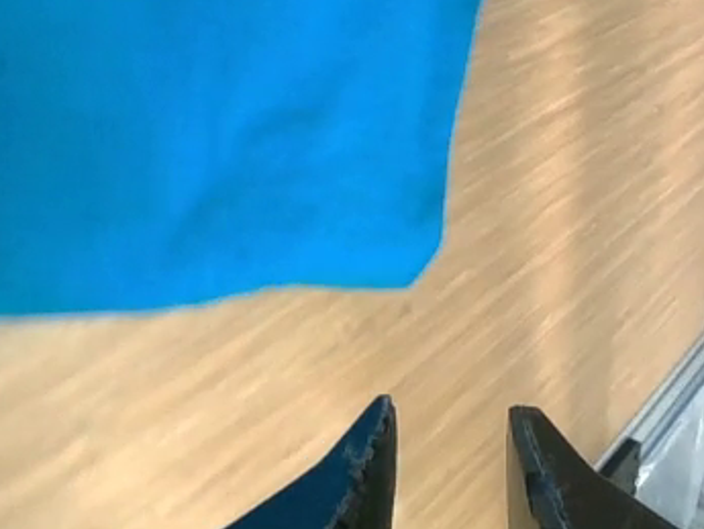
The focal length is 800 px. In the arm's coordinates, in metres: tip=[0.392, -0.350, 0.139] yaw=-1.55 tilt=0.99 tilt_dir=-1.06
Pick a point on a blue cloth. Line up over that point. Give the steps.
Blue cloth: at (141, 66)
Where the gripper would land: (115, 272)
Offset right in the picture ≈ 0.012 m
Offset up in the picture ≈ 0.051 m
Picture right, in the arm's axes = (cos(yaw), sin(yaw)) = (cos(-1.55), sin(-1.55)) = (0.021, -1.000)
Picture up, in the arm's axes = (-sin(yaw), cos(yaw)) = (1.000, 0.021)
Move = offset right × picture right + offset up × picture up = 0.012 × (0.021, -1.000) + 0.051 × (1.000, 0.021) = (0.051, -0.011) m
Target = tip + move = (0.392, -0.350) + (0.051, -0.011) = (0.443, -0.361) m
Distance to move = √(0.051² + (-0.011)²) = 0.052 m
Already lined up (within 0.02 m)? 0.052 ≥ 0.02, so no
